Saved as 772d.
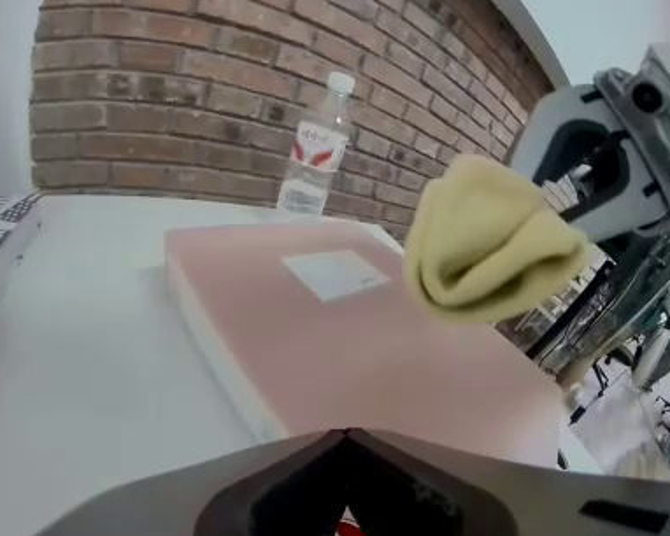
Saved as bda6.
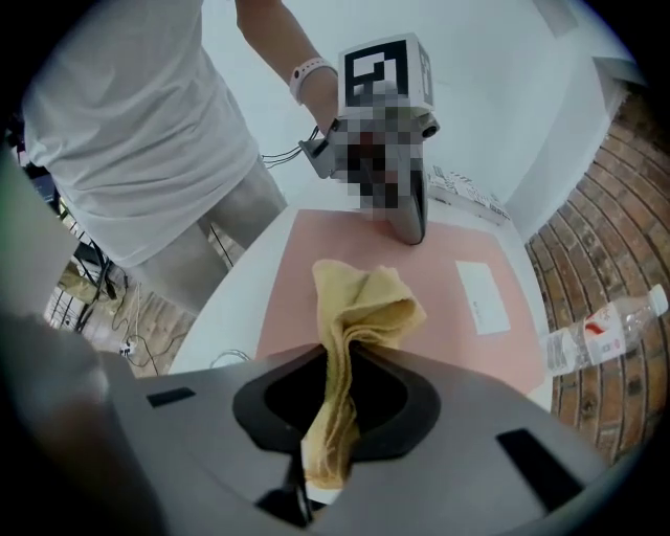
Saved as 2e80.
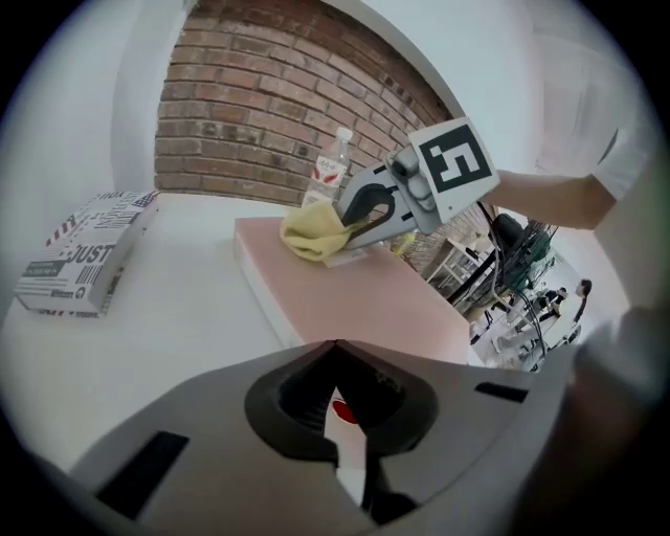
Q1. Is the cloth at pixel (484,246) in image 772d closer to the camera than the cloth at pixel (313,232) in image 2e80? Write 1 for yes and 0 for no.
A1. 1

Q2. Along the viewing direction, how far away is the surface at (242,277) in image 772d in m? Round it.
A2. approx. 0.18 metres

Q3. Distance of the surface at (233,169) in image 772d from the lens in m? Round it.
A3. approx. 0.58 metres

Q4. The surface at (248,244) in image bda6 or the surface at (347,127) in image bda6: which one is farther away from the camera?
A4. the surface at (248,244) in image bda6

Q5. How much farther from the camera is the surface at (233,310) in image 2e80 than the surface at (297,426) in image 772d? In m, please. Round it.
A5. 0.05 metres

